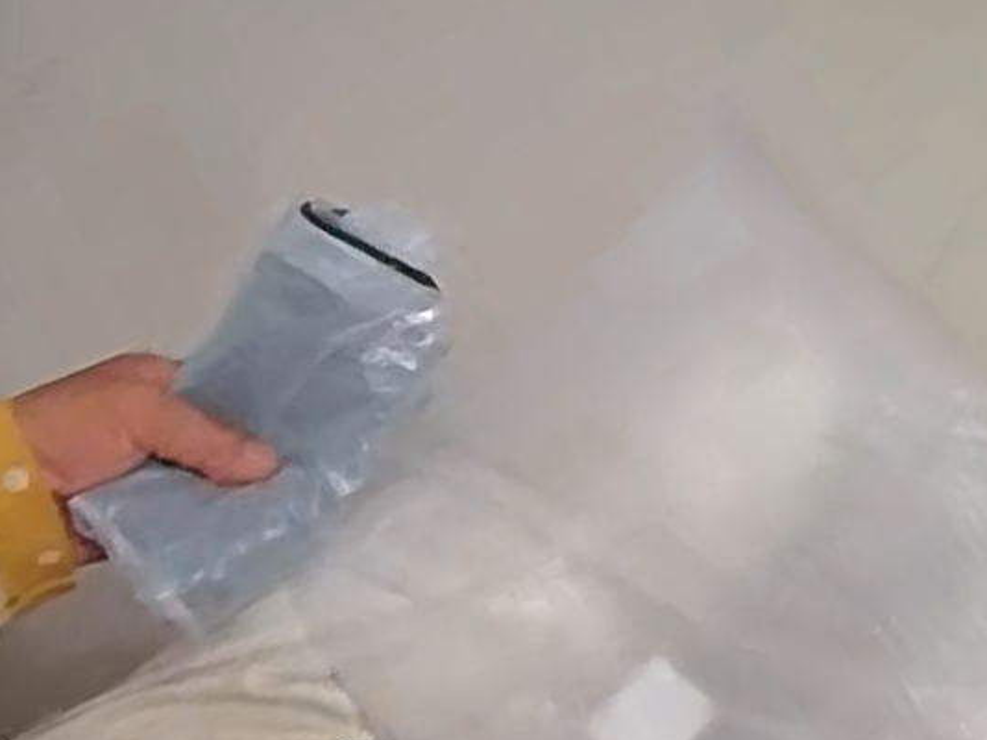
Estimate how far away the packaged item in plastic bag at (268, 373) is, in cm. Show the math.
Endpoints: (416, 226), (141, 601)
Real size ~ 17.8 cm
Apparent size = sqrt((416 - 141)**2 + (601 - 226)**2) = 465 px
Focal length ~ 1240 px
Distance = focal length * real size / apparent size = 1240 * 17.8 / 465 = 47.5 cm
